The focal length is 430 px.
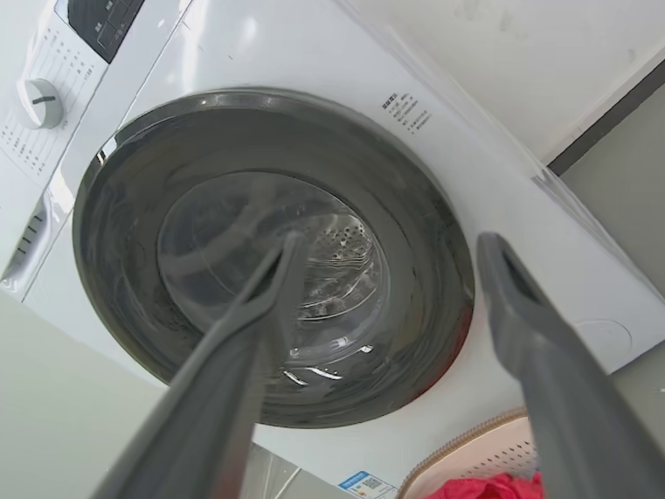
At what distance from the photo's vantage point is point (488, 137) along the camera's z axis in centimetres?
44.4

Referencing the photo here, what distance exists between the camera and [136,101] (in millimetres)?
479

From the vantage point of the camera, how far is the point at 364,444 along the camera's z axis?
71.5cm

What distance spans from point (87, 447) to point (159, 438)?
4.759 ft

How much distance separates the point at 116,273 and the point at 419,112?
424mm

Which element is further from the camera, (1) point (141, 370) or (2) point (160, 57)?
(1) point (141, 370)

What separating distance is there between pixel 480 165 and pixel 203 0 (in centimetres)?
32.1

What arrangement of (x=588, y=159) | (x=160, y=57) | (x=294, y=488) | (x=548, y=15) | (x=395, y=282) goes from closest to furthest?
(x=160, y=57)
(x=395, y=282)
(x=548, y=15)
(x=588, y=159)
(x=294, y=488)

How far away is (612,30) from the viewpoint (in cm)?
83.3

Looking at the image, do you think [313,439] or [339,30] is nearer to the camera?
[339,30]

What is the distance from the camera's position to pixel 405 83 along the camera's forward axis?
41.6 cm

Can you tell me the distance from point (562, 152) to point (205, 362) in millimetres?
1102

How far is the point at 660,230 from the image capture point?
2.200 ft

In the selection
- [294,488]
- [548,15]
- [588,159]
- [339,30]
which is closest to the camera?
[339,30]

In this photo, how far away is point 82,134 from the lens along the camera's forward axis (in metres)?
0.513

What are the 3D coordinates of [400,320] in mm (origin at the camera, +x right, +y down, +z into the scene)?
(84, 87, 538)

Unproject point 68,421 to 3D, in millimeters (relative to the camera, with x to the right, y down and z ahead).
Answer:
(-715, 467, 1278)

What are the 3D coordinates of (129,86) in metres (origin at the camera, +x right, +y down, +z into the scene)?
(-0.214, -0.173, 0.473)

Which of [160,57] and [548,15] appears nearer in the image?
[160,57]

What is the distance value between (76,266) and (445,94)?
51.9cm

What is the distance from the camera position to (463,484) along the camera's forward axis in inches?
22.79

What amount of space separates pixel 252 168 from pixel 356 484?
59.8 centimetres

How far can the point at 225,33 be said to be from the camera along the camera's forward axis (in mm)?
425
